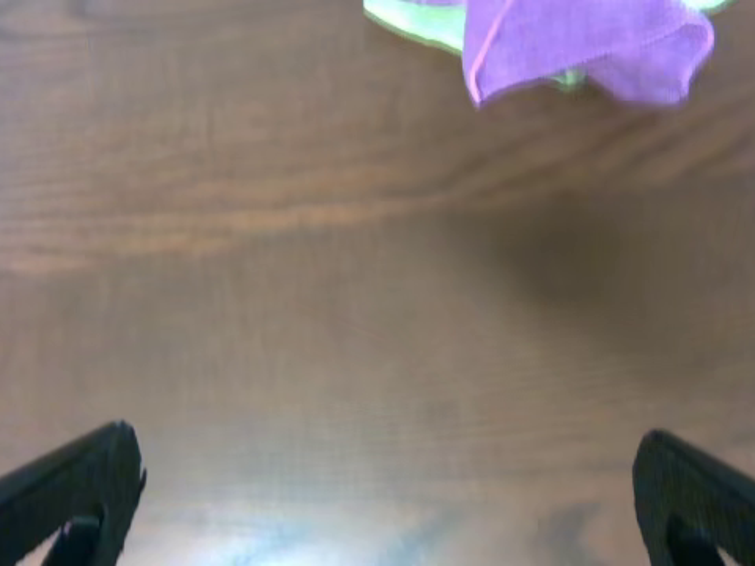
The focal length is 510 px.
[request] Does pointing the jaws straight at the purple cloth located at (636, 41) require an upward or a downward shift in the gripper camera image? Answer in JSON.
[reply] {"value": "up"}
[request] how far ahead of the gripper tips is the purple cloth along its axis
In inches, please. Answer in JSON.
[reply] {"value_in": 9.9}
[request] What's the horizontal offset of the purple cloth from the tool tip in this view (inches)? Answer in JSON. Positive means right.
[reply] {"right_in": 5.7}
